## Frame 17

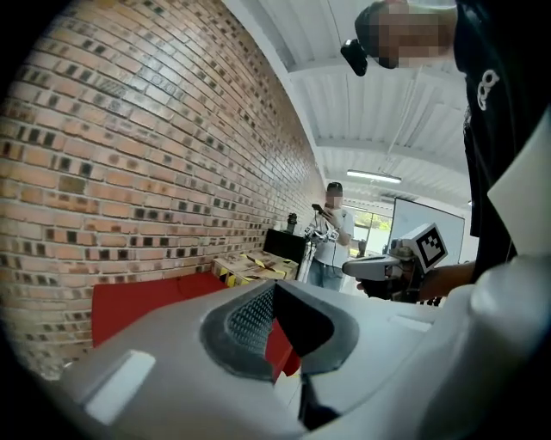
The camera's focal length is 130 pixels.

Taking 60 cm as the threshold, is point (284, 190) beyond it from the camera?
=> yes
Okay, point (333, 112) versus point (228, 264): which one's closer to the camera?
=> point (228, 264)
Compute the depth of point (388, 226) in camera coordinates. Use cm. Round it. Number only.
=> 404
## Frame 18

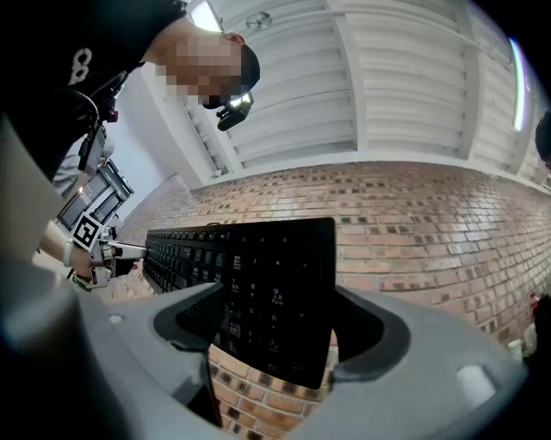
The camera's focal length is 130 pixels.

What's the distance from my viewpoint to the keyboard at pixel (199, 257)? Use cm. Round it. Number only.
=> 13
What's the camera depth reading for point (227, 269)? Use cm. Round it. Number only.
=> 11
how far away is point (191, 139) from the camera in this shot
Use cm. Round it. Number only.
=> 146
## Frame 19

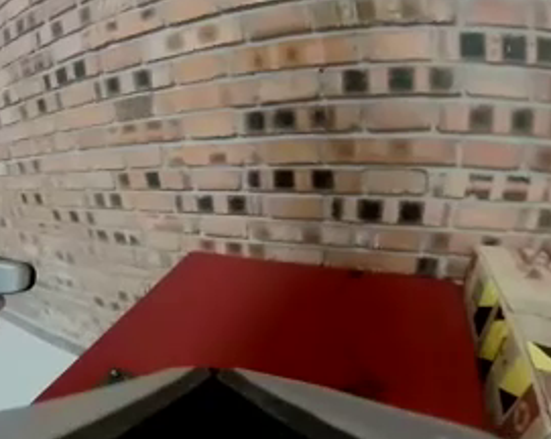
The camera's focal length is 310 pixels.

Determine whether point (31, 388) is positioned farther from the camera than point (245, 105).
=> yes
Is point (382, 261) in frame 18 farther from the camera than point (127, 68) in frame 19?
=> no
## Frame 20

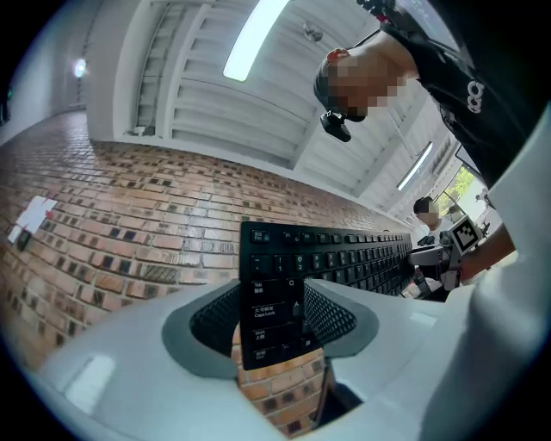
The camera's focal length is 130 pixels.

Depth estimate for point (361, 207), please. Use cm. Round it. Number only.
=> 188
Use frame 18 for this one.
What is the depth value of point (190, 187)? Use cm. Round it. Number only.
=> 182
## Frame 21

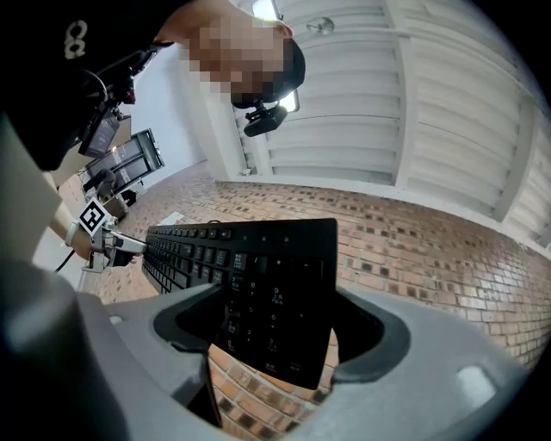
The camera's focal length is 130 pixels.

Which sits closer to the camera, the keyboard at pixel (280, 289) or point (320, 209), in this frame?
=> keyboard at pixel (280, 289)
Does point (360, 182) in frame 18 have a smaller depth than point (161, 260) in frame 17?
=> no
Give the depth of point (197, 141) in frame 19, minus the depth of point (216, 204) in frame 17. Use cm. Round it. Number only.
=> -10
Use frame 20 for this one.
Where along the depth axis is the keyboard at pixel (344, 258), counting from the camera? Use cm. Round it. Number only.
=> 12
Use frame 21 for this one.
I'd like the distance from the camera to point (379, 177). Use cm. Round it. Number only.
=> 114
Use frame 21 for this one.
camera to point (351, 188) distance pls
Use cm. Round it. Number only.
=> 102
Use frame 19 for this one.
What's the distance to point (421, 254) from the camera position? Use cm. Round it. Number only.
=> 63
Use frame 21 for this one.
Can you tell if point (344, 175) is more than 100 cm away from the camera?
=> yes
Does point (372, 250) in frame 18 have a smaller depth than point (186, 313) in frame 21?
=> no
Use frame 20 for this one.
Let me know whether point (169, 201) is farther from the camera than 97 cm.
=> no
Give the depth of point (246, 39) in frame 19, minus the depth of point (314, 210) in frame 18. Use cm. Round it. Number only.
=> -17
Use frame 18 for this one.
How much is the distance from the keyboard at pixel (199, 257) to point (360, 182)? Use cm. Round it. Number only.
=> 95
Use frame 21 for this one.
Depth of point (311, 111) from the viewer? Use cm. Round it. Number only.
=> 109
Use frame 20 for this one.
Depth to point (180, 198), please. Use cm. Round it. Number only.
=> 56
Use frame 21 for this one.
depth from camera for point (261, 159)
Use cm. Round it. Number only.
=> 159
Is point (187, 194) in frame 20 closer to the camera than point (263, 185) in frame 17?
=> yes
